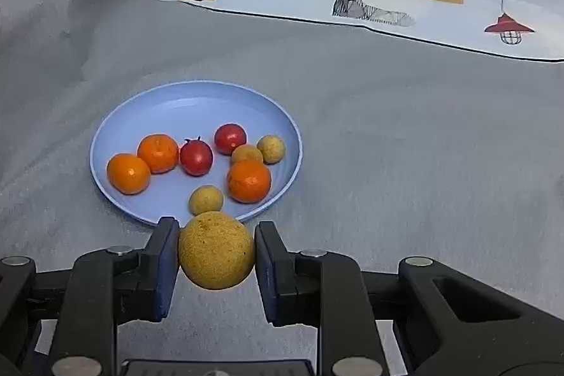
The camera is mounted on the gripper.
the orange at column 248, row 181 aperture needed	37 mm
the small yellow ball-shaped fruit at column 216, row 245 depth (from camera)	125 mm
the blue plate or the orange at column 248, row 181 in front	The orange
